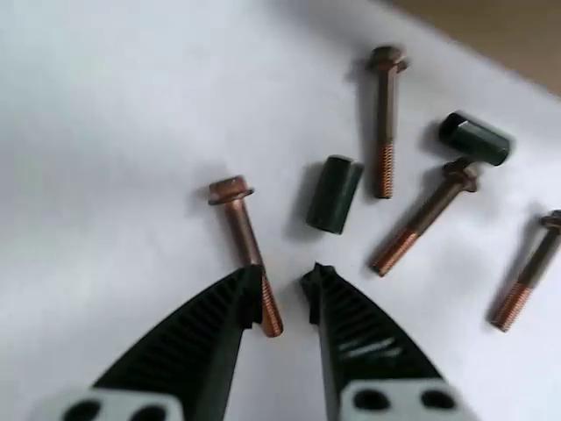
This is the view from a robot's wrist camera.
Tell me how wide the sleeve is. In m, please.
Answer: 0.018 m
How long is the sleeve, as best you can tell in m?
Answer: 0.035 m
Find the real distance, not the image one, between the bolt near column 245, row 251 and the sleeve near column 335, row 194. In m, please.
Answer: 0.047 m
